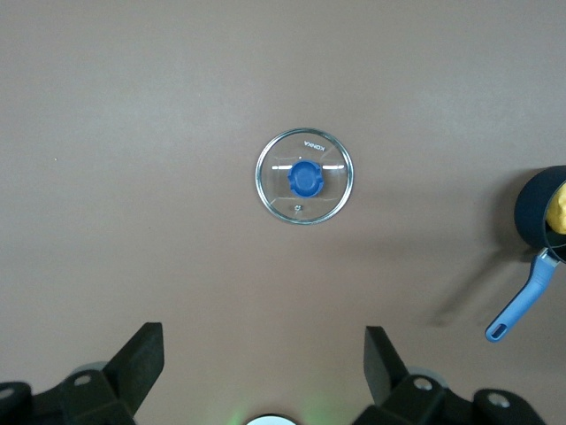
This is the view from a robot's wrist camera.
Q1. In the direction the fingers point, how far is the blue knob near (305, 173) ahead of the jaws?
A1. 40.4 centimeters

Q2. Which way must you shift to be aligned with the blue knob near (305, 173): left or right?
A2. right

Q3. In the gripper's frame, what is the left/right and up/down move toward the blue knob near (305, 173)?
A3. right by 4.2 centimeters; up by 9.7 centimeters

